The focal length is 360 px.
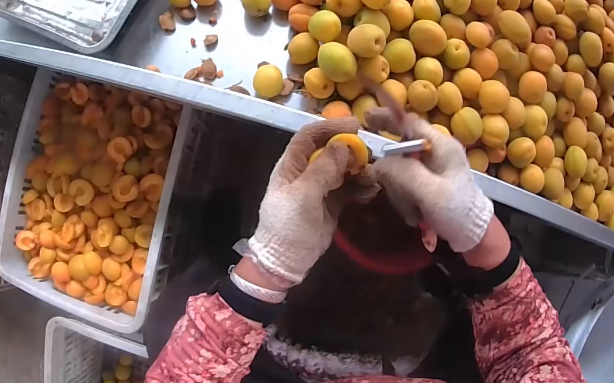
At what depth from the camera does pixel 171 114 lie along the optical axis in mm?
613

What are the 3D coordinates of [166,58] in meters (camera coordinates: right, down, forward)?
(-0.183, -0.179, 0.429)

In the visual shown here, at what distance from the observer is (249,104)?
14.92 inches

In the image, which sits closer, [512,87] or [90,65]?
[90,65]

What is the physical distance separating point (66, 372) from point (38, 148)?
0.479 m

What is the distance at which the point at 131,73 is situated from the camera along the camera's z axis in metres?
0.373

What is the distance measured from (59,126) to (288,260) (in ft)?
1.922

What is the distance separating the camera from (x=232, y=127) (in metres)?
0.868

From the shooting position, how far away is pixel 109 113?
1.891ft

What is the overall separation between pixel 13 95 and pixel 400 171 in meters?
0.803

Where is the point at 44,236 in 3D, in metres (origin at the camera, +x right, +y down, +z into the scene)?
(-0.480, 0.097, 0.533)

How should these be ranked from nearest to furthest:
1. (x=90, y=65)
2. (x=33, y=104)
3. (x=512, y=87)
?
(x=90, y=65) < (x=512, y=87) < (x=33, y=104)

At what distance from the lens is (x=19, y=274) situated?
52.1cm

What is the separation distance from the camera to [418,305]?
800 mm

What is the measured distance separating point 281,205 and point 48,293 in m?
0.528

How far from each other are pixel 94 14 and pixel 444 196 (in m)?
0.514

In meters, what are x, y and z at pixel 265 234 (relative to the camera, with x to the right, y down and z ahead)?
(-0.035, 0.037, 0.305)

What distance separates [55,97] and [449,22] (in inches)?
28.68

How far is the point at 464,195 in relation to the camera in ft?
0.907

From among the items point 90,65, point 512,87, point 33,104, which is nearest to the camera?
point 90,65

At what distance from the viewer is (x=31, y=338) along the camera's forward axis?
767mm
